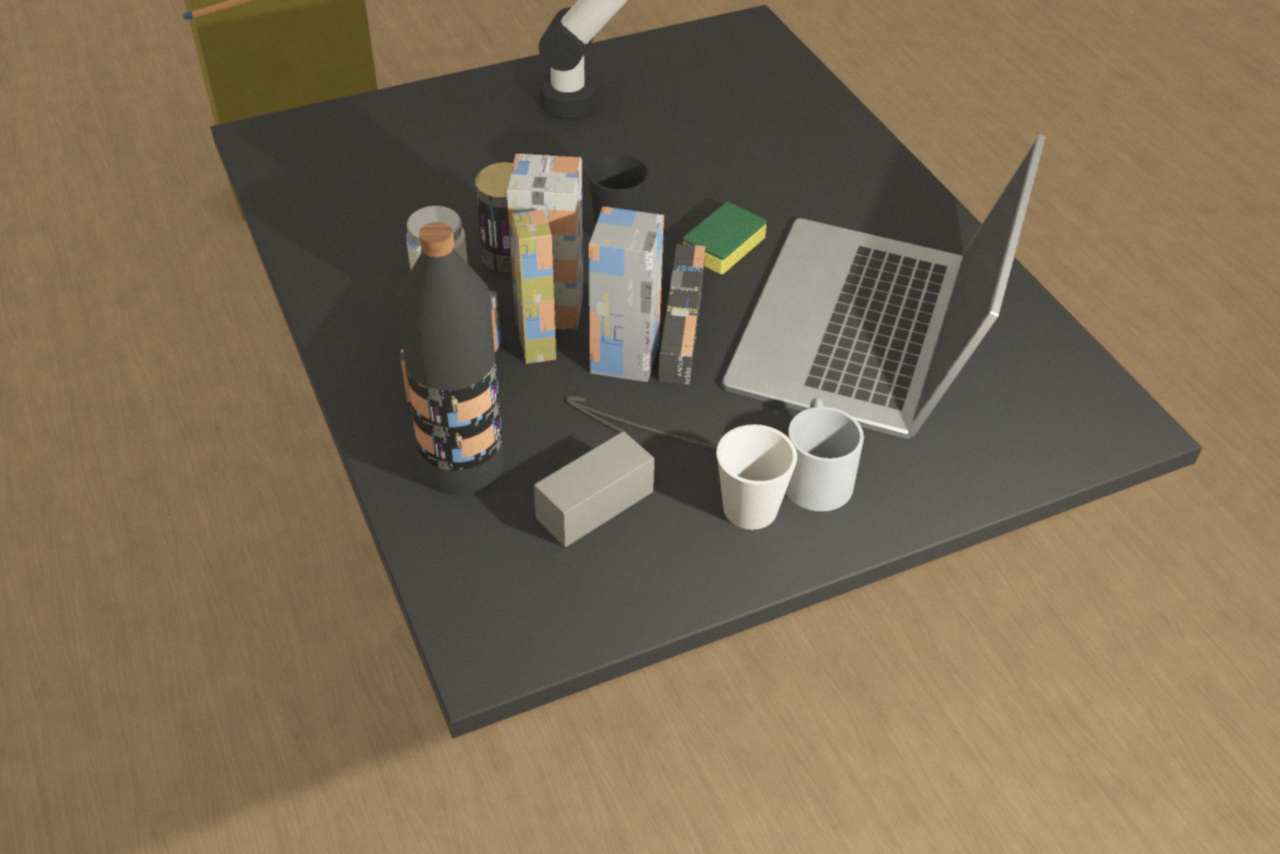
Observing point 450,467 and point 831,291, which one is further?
point 831,291

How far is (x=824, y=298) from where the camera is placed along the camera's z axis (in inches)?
63.56

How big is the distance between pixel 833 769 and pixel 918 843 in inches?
6.50

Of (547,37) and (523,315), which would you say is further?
(547,37)

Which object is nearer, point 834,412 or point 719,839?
point 834,412

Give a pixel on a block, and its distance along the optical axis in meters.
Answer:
(594,488), 1.347 meters

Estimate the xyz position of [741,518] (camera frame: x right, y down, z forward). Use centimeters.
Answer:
(10.3, 9.3, 137.2)

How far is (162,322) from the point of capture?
8.985 feet

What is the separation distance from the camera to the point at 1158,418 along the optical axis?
4.936ft

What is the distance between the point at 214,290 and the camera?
2809 mm

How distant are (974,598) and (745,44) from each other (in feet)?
3.267

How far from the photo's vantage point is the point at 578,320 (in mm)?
1593

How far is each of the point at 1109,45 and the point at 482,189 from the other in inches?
99.48

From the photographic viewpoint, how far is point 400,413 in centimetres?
148.7

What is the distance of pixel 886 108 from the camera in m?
3.319

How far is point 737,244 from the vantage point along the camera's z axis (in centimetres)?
165.5

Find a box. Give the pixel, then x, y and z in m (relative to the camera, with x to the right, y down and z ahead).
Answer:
[625,293], at (-0.015, -0.142, 1.439)

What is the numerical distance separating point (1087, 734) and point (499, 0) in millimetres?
2471

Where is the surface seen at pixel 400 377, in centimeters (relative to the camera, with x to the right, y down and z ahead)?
(-27.0, -5.6, 152.6)
